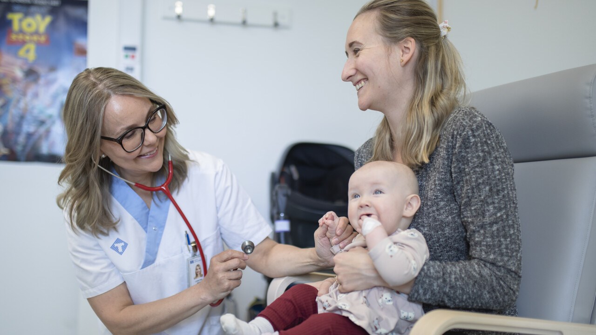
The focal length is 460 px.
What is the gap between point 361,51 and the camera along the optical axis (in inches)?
51.0

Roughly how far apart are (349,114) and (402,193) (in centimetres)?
171

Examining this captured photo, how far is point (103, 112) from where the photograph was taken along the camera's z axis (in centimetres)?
138

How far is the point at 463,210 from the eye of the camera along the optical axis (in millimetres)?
1068

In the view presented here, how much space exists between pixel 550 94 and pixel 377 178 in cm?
53

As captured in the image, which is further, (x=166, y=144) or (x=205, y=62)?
(x=205, y=62)

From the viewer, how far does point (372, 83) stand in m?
1.28

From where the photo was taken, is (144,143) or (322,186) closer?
(144,143)

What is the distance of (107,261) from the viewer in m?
1.44

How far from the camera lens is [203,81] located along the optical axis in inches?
104

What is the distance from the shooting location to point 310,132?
2748mm

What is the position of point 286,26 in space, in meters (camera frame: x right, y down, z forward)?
(-0.07, -0.83, 2.70)

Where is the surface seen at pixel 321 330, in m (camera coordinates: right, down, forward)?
(0.05, 0.34, 0.97)

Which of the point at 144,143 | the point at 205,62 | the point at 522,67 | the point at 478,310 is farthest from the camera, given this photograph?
the point at 205,62

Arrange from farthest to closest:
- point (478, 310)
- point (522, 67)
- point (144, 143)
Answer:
point (522, 67) > point (144, 143) > point (478, 310)

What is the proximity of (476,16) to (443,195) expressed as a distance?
1.63m

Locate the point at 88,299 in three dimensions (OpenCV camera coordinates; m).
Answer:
(-0.66, 0.42, 1.46)

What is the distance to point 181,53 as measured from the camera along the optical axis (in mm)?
2611

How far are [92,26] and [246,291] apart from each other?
1701mm

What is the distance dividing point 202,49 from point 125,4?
1.54 feet

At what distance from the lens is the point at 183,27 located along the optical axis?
8.55ft

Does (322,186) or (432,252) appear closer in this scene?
(432,252)

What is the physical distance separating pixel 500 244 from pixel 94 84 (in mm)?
1213
